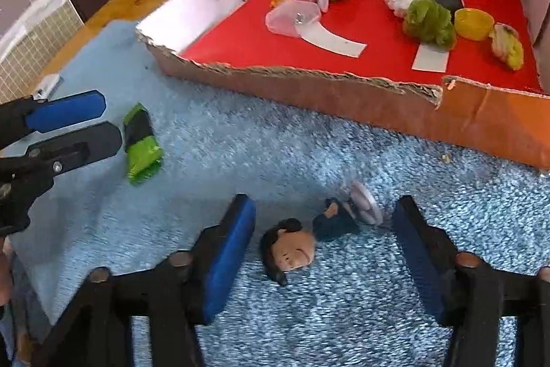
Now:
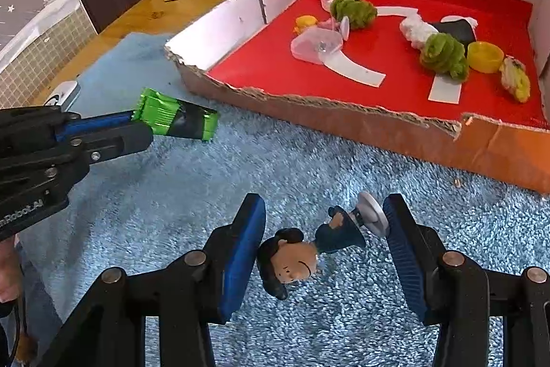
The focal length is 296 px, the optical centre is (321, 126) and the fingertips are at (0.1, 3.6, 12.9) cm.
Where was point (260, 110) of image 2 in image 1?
[233, 87]
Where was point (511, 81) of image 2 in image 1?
[502, 48]
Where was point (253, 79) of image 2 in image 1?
[225, 55]
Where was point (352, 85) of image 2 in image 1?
[330, 57]
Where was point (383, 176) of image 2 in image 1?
[363, 152]
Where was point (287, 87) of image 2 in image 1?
[261, 62]
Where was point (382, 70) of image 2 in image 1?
[363, 40]
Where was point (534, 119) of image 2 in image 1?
[529, 88]
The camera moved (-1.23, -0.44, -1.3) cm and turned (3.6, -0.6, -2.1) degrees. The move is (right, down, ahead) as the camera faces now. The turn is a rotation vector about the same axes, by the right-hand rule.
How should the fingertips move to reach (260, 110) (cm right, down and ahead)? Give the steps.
In image 1: (233, 87)
Lens distortion: too large to triangulate
Depth by eye ~ 19.4 cm
Right of the camera = (x - centre x) * depth / focal length = (260 - 321) * 19.4 / 296 = -4.0 cm
Down from the camera = (y - centre y) * depth / focal length = (110 - 126) * 19.4 / 296 = -1.0 cm
Offset = (right, down, depth) - fingertips = (-4.0, -1.0, 19.4) - (0.1, 3.6, 12.9) = (-4.1, -4.6, 6.5) cm
Between the fingers? no
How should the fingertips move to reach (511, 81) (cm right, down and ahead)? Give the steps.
In image 1: (502, 48)
Lens distortion: too large to triangulate
Depth by eye ~ 16.7 cm
Right of the camera ~ 12.7 cm
Down from the camera ~ -3.0 cm
Offset = (right, down, depth) - fingertips = (12.7, -3.0, 16.7) - (0.1, 3.6, 12.9) = (12.6, -6.6, 3.8) cm
Between the fingers? no
